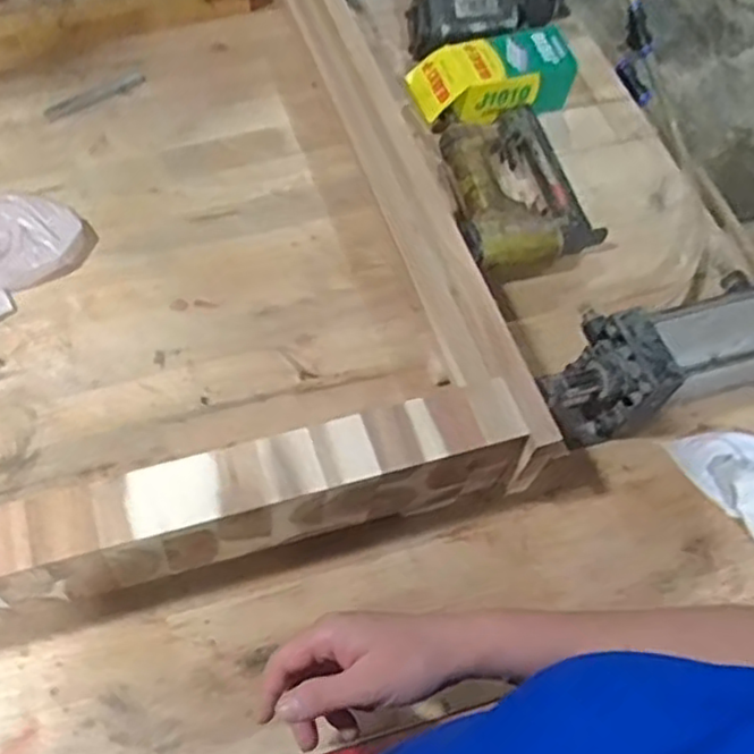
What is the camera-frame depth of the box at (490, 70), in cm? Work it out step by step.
Edges: (409, 96), (577, 63)
Physical span parallel to the image plane ~ 17.6 cm
Span in pixels = sqrt((577 - 409)**2 + (96 - 63)**2) = 171 px
Focal length ~ 780 px
Distance from the camera = focal length * physical span / span in pixels = 780 * 17.6 / 171 = 80.3 cm
